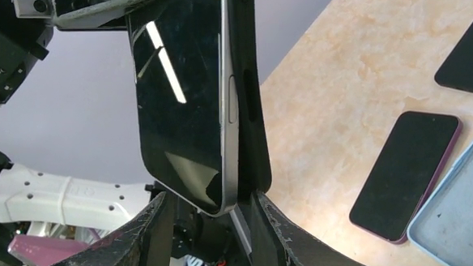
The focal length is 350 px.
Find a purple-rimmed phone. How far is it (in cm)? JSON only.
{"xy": [405, 175], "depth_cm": 37.1}
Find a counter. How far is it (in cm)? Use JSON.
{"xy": [347, 74], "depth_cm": 52.8}
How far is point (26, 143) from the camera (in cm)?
70.8
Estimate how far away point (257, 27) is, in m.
0.71
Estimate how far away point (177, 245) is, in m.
0.48
